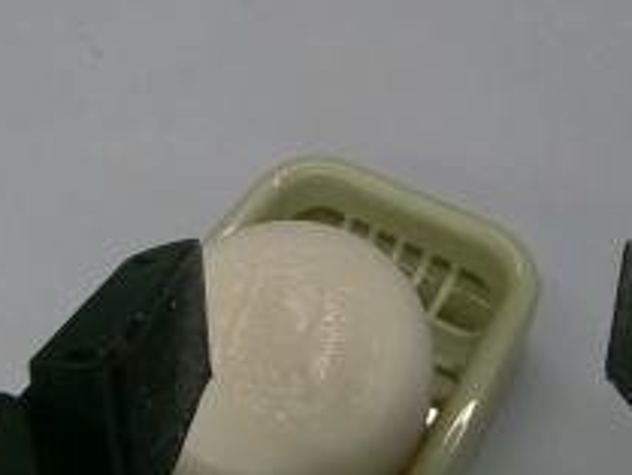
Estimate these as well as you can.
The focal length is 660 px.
Please report the distance between the lens and pixel (x=337, y=43).

It's roughly 27.5 centimetres from the lens.

From the camera, how far is pixel (x=80, y=152)?

Around 25.1 centimetres.

Tell me: pixel (x=482, y=167) or pixel (x=31, y=43), which is nearer the camera?

Pixel (x=482, y=167), it seems.

